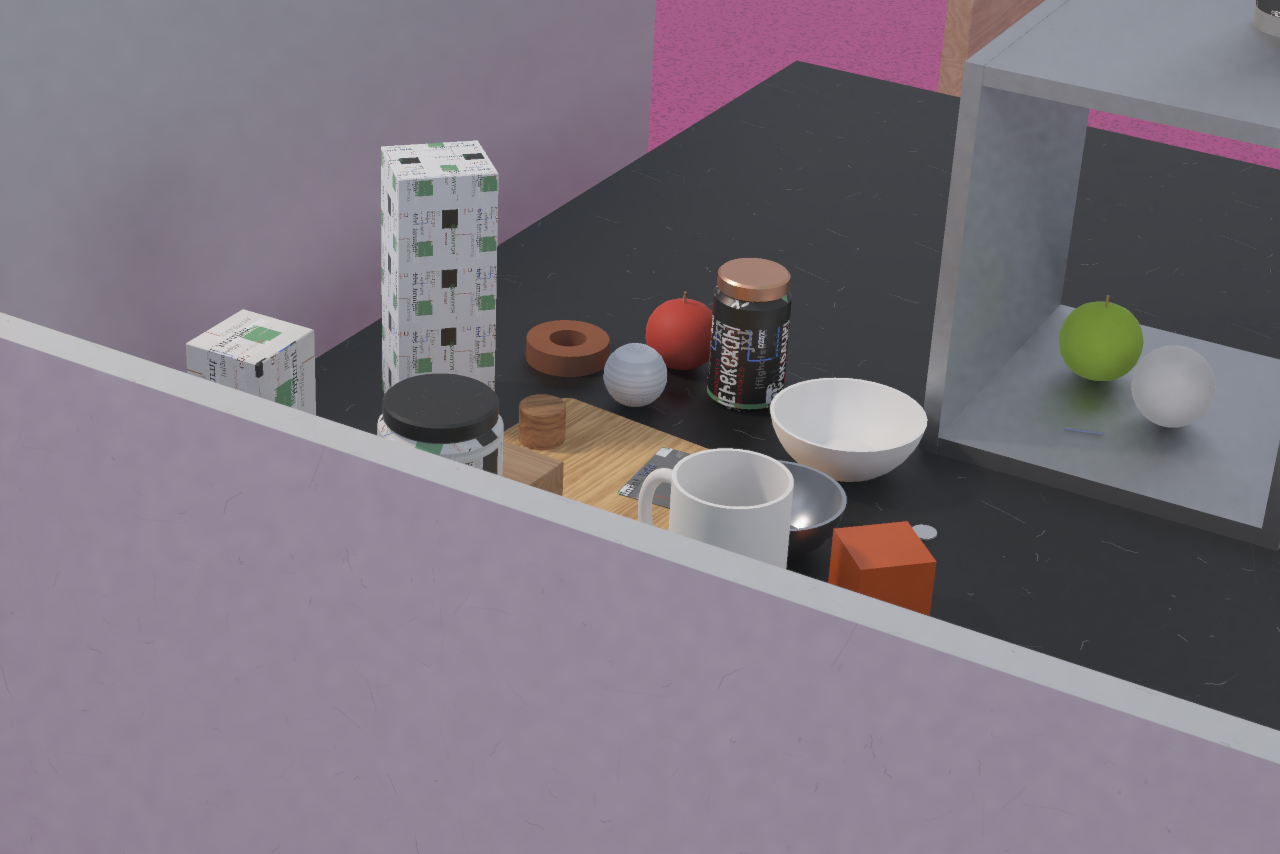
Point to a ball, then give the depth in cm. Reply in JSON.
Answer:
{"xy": [635, 375], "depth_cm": 187.4}

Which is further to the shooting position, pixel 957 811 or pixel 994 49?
pixel 994 49

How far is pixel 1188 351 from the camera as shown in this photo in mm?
1862

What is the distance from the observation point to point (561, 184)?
267.5 centimetres

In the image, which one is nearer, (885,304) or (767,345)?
(767,345)

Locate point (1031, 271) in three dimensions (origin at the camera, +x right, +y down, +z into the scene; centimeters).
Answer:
(33.4, -13.2, 197.1)

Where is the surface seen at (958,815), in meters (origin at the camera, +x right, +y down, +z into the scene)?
(0.125, 0.152, 0.907)

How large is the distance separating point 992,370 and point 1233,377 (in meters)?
0.21

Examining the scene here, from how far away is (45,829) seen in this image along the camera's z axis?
121.0 centimetres

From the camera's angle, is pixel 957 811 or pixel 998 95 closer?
pixel 957 811

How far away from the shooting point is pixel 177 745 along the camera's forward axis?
3.703ft

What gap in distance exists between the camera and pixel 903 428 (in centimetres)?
184.1

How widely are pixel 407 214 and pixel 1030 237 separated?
1.750ft

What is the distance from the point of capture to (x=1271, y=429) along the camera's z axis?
74.51 inches

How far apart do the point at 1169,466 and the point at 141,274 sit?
35.31 inches

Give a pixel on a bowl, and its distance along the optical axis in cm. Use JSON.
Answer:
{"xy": [847, 426], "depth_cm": 186.6}

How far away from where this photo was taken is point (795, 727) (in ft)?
3.05

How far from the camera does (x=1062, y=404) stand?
191.4 cm

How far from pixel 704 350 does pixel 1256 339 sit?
0.52 metres
